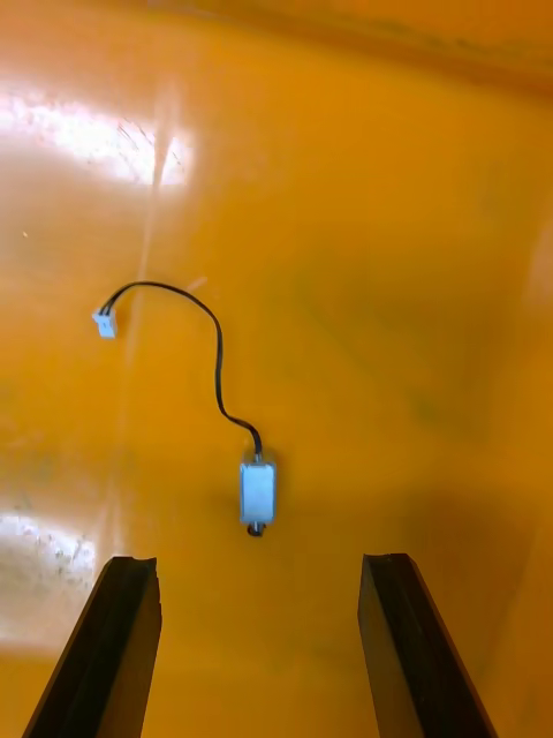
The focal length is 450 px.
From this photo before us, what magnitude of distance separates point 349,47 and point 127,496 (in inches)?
5.96

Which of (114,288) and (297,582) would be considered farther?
(297,582)

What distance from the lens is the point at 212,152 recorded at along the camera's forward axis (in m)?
0.129

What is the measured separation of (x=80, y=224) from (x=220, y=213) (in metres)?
0.041

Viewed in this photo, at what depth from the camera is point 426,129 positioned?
0.130m

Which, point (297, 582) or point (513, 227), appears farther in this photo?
point (297, 582)

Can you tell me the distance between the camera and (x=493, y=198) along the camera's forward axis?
0.135 meters

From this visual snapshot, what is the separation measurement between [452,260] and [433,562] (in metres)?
0.106

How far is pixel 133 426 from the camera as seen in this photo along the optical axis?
0.145 metres

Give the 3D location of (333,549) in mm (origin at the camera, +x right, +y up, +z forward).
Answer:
(24, -67, 158)

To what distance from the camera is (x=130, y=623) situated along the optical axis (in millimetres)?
85

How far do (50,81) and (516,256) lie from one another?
0.145m

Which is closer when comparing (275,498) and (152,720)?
(275,498)

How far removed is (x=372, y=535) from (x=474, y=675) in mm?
76

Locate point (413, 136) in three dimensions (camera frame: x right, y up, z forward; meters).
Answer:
(0.043, 0.064, 0.130)

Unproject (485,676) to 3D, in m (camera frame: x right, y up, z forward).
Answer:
(0.085, -0.123, 0.173)

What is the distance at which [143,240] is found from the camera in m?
0.133

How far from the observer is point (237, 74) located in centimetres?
12.5

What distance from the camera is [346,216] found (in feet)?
0.440

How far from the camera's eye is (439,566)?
0.531ft
